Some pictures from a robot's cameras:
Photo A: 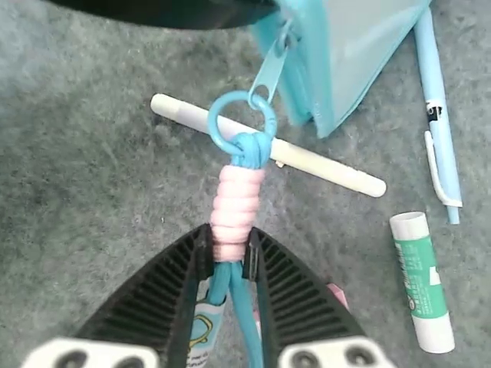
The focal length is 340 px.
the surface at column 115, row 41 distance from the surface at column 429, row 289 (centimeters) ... 22.5
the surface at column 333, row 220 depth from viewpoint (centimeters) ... 20.9
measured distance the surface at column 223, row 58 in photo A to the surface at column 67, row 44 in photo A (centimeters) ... 8.5
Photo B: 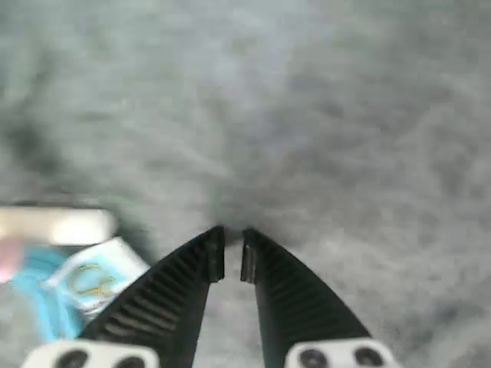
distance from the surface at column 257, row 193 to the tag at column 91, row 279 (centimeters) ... 6.8
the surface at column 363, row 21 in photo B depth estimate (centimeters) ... 8.7
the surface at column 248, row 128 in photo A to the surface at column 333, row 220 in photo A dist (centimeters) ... 7.5
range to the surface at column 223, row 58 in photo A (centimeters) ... 19.9
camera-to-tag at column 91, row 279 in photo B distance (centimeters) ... 12.4
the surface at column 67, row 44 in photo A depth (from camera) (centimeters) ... 18.8
